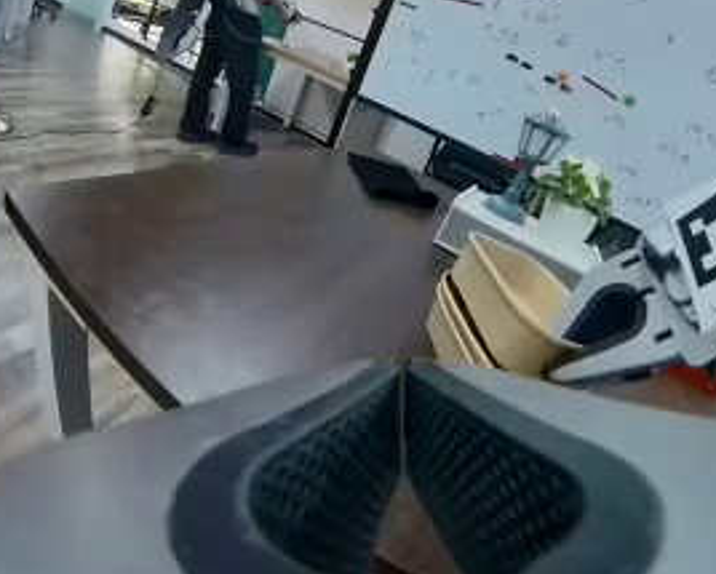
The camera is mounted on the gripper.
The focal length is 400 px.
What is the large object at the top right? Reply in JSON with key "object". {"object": "whiteboard"}
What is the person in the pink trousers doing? The trousers are dark, not pink; they're standing.
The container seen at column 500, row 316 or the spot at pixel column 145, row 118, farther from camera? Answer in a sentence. Measured from the camera, the farther of the container seen at column 500, row 316 and the spot at pixel column 145, row 118 is the spot at pixel column 145, row 118.
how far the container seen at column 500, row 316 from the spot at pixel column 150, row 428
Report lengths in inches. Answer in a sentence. The distance from the container seen at column 500, row 316 to the spot at pixel column 150, row 428 is 11.0 inches.
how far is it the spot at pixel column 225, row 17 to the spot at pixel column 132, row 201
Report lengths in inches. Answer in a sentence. Measured in 3D, the distance from the spot at pixel column 225, row 17 to the spot at pixel column 132, row 201 is 84.7 inches.
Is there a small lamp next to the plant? Yes, a lantern-style one.
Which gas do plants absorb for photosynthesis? Carbon dioxide
